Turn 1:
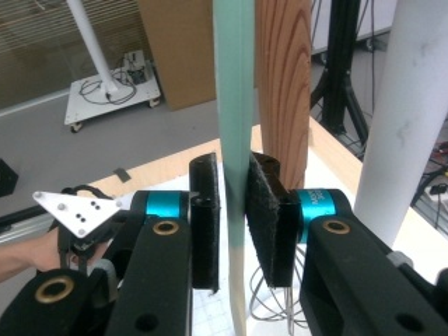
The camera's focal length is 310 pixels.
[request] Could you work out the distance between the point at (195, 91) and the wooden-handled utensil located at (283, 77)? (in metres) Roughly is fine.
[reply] I get 1.9 metres.
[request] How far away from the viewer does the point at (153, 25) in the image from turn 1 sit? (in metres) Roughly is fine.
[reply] Looks like 1.6 metres.
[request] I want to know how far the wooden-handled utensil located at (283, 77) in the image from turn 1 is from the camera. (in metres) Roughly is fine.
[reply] Looks like 0.1 metres.
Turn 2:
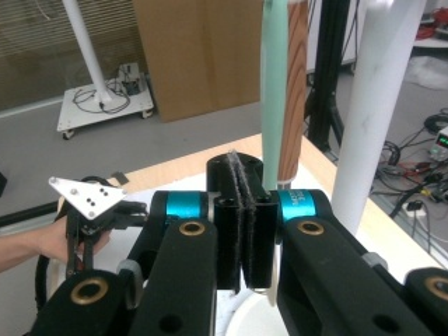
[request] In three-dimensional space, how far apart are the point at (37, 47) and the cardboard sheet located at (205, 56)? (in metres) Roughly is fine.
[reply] They're about 1.3 metres apart.
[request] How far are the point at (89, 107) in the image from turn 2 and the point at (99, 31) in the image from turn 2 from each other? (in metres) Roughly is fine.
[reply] Around 0.6 metres, point to point.
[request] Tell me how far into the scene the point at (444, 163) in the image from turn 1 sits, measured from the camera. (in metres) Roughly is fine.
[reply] Roughly 1.3 metres.
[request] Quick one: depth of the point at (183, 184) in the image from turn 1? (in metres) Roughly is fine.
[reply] Maybe 0.6 metres.
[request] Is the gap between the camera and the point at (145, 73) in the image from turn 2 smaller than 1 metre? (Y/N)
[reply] N
